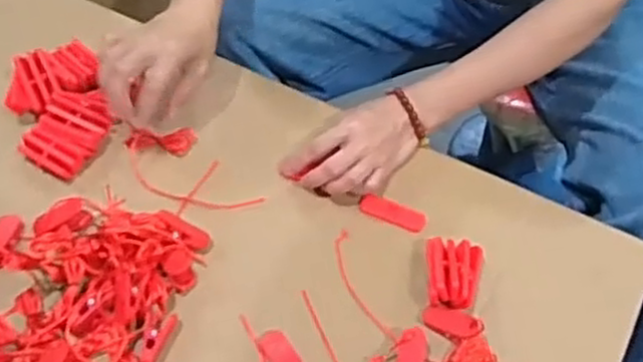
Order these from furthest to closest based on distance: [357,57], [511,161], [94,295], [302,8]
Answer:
[511,161], [357,57], [302,8], [94,295]

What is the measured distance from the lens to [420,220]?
0.681 meters

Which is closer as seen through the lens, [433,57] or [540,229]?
[540,229]

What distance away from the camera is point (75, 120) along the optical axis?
2.370ft

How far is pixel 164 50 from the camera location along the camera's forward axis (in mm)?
674

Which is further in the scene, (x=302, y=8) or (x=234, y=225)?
(x=302, y=8)

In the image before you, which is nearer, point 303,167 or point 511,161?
point 303,167

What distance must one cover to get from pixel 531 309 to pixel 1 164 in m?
0.522

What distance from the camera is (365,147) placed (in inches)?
26.58

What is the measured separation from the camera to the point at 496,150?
45.13 inches

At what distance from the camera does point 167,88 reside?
68.1 cm

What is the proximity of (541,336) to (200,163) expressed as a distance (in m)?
0.347

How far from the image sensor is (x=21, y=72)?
0.746 meters

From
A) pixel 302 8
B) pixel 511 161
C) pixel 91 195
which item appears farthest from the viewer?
pixel 511 161

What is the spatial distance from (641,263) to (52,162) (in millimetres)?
543

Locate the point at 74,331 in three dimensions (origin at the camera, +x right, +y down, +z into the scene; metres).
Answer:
(-0.198, 0.121, 0.616)

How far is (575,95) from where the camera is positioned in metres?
0.805

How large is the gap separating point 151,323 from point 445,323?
0.242 m

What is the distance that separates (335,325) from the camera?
631 millimetres

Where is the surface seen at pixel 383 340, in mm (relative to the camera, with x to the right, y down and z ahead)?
(51, 131, 616)

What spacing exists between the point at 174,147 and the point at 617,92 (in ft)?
1.497

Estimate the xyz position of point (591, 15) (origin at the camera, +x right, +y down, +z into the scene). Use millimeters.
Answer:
(250, -153, 672)

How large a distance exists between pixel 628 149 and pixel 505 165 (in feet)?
1.449
